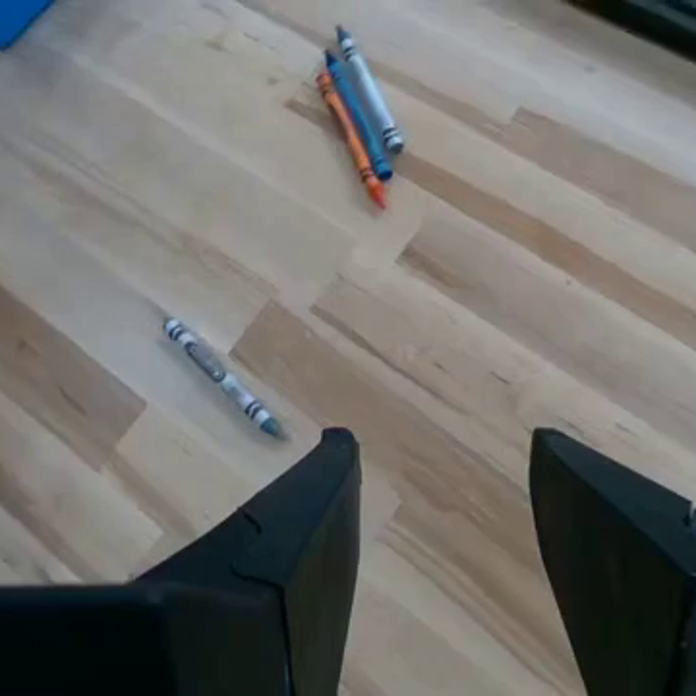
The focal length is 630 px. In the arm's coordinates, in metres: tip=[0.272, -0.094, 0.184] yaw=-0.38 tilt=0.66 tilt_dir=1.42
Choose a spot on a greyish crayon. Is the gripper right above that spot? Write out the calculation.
Greyish crayon: pixel (178, 331)
Spot straight below the gripper: (487, 501)
Error right in the picture ≈ -0.160 m
Error up in the picture ≈ 0.088 m
Picture right, in the arm's axes = (cos(yaw), sin(yaw)) = (cos(-0.38), sin(-0.38)) = (0.929, -0.371)
Picture up, in the arm's axes = (-sin(yaw), cos(yaw)) = (0.371, 0.929)
Move = error right × picture right + error up × picture up = -0.160 × (0.929, -0.371) + 0.088 × (0.371, 0.929) = (-0.116, 0.141) m
New position = tip + move = (0.272, -0.094) + (-0.116, 0.141) = (0.156, 0.047) m
Distance to move = √((-0.116)² + 0.141²) = 0.183 m
Lined up (within 0.02 m)? 0.183 ≥ 0.02, so no
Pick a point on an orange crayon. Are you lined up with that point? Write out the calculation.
Orange crayon: pixel (372, 182)
Spot straight below the gripper: (487, 501)
Error right in the picture ≈ -0.056 m
Error up in the picture ≈ 0.166 m
Picture right, in the arm's axes = (cos(yaw), sin(yaw)) = (cos(-0.38), sin(-0.38)) = (0.929, -0.371)
Picture up, in the arm's axes = (-sin(yaw), cos(yaw)) = (0.371, 0.929)
Move = error right × picture right + error up × picture up = -0.056 × (0.929, -0.371) + 0.166 × (0.371, 0.929) = (0.010, 0.175) m
New position = tip + move = (0.272, -0.094) + (0.010, 0.175) = (0.282, 0.081) m
Distance to move = √(0.010² + 0.175²) = 0.175 m
Lined up (within 0.02 m)? 0.175 ≥ 0.02, so no
